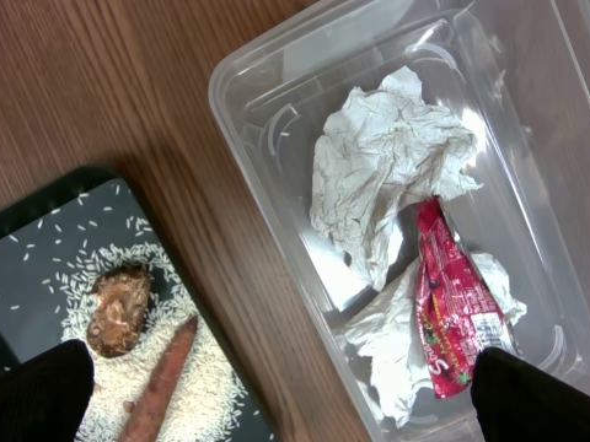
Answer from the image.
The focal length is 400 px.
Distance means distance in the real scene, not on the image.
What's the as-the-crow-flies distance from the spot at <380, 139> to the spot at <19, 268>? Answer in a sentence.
The distance is about 28.2 centimetres.
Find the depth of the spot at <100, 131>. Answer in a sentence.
It's roughly 28.6 centimetres from the lens.
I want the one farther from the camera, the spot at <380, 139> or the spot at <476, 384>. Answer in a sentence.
The farther one is the spot at <380, 139>.
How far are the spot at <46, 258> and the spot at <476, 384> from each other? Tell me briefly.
Just about 30.0 centimetres.
